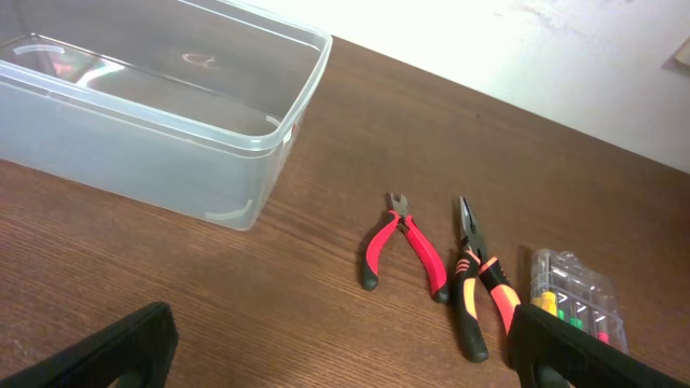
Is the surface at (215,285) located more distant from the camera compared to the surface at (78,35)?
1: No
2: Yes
1
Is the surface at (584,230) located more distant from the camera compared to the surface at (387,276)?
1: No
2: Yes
2
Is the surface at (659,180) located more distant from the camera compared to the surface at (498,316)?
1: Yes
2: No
1
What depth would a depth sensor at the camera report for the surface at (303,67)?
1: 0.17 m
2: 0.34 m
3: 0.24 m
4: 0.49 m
2
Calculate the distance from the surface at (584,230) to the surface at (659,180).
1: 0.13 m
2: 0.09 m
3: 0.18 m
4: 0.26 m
4
